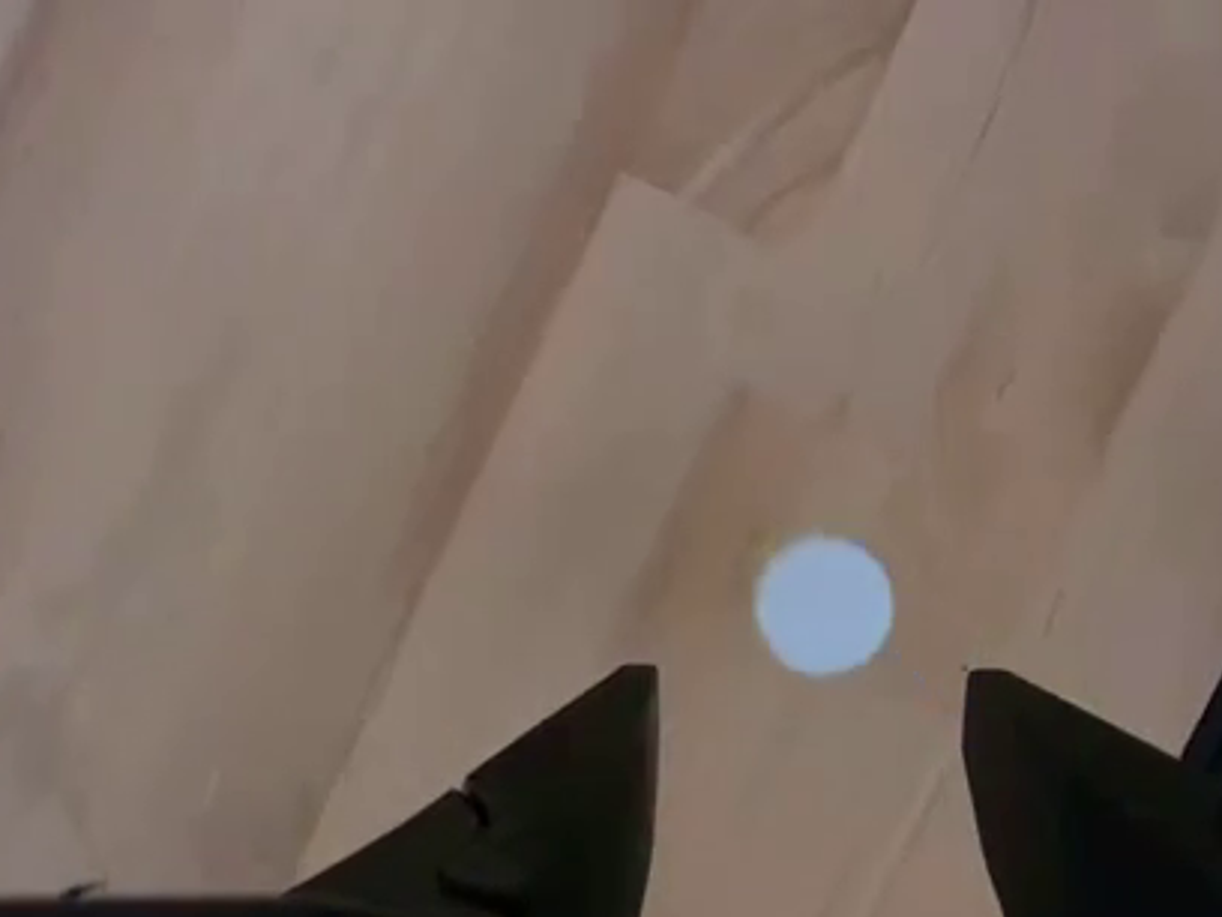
(1) What's the actual width across the white-capped bottle at pixel (825, 609)? [mm]
Solution: roughly 27 mm
(2) What is the depth value of the white-capped bottle at pixel (825, 609)? [mm]
Solution: About 183 mm.
